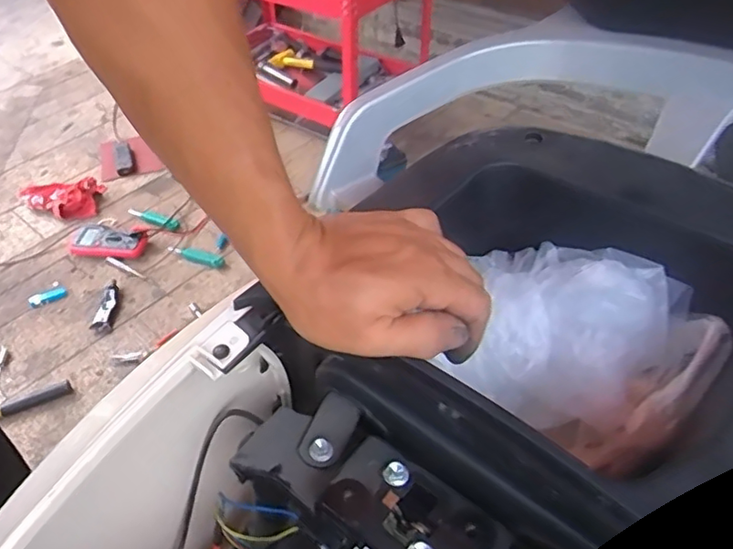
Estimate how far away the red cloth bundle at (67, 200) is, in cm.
157.7
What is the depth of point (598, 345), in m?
0.35
